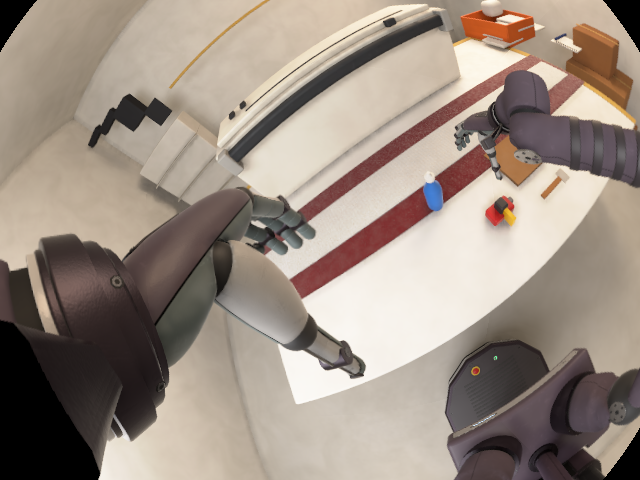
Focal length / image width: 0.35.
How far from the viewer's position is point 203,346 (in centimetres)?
181.3

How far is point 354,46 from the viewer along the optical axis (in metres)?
0.734

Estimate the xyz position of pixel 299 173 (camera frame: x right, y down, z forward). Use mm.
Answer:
(-112, -364, 1184)

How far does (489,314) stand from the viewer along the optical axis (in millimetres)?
1046

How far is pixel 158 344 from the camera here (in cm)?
4.5

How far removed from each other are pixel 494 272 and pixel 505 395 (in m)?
0.748

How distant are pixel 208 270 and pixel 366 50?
1.086m

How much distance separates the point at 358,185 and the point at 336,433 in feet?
5.506

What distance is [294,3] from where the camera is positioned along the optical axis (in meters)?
1.492

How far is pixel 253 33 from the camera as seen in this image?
1670 mm

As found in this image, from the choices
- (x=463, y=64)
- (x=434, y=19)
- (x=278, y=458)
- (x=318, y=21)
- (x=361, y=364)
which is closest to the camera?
(x=361, y=364)

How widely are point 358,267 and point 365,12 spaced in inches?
122.57

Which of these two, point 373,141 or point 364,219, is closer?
point 364,219

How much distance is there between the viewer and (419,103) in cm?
103.1

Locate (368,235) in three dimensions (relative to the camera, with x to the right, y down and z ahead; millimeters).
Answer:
(195, -18, 885)

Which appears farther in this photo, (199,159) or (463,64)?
(199,159)

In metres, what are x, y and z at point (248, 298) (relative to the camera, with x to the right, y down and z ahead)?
(-0.027, 0.022, 0.080)

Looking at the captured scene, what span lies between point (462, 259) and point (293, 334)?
2.433 feet

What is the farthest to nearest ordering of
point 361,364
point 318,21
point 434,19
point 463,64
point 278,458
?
point 318,21 → point 278,458 → point 463,64 → point 434,19 → point 361,364

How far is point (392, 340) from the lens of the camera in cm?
67.5

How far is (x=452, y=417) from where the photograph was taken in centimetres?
73.6
